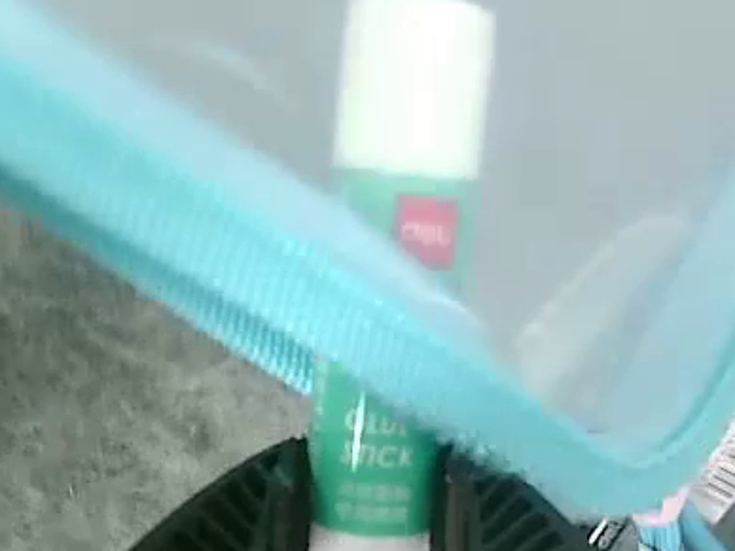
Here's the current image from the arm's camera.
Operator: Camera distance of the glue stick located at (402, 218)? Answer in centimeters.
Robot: 11.5 cm.
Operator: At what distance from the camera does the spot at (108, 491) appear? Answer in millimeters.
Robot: 227 mm.
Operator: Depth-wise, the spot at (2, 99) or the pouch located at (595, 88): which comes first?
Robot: The spot at (2, 99).
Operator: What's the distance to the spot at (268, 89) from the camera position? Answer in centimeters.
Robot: 20.0 cm.
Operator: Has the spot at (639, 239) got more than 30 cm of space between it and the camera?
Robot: No.
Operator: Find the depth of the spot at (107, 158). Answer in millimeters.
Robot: 98 mm.
